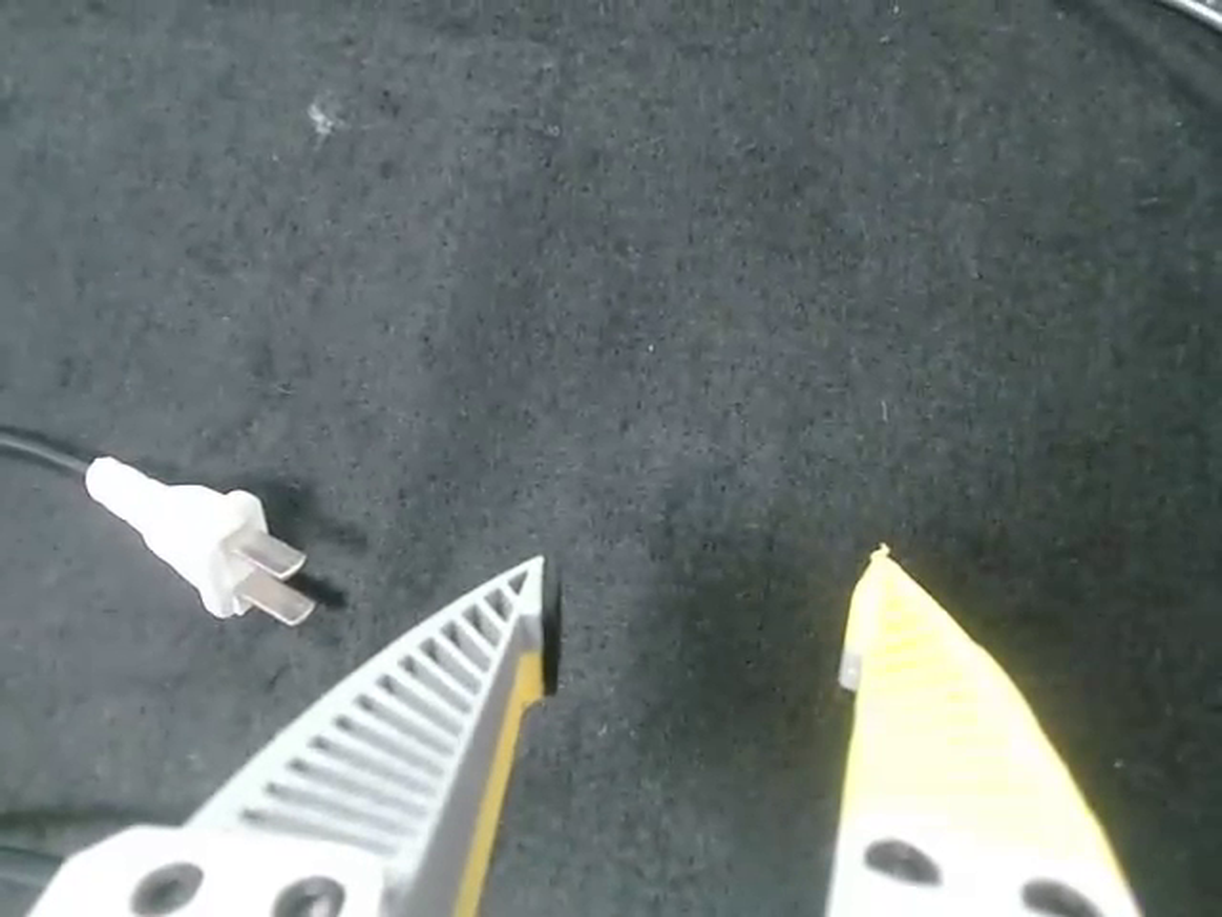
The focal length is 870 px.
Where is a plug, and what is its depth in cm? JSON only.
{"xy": [205, 533], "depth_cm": 15.7}
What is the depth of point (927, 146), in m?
0.168
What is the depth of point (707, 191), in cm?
17.0
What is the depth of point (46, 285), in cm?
18.1
